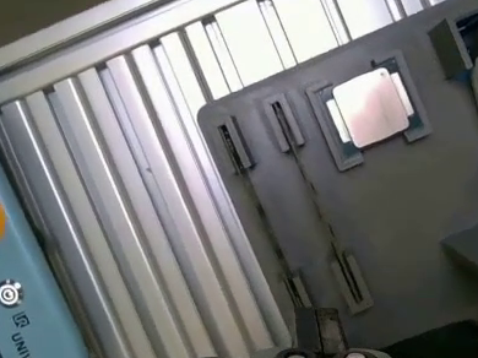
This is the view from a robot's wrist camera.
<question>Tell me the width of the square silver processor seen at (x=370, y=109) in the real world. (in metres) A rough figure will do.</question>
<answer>0.05</answer>
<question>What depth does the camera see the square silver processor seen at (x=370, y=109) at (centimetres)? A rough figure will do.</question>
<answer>30</answer>
